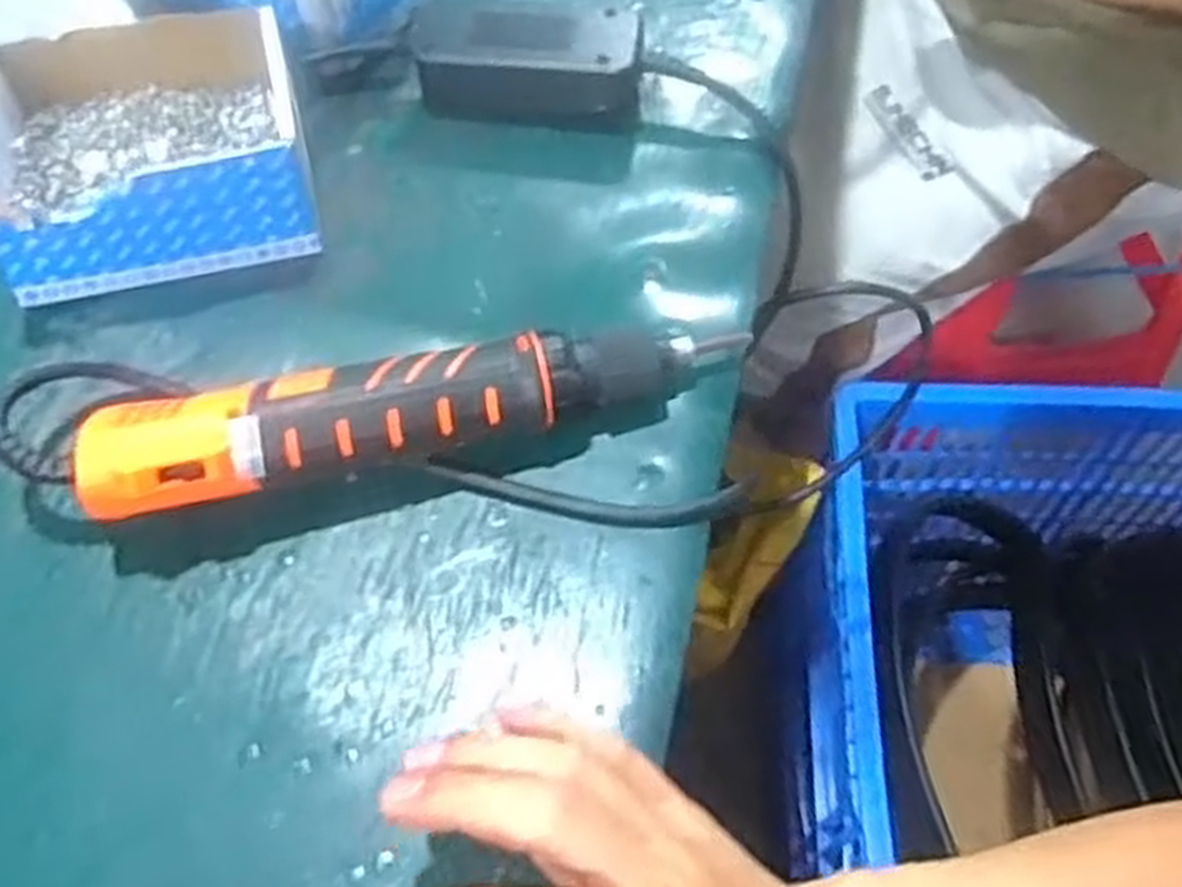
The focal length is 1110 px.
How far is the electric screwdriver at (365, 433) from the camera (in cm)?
45.1
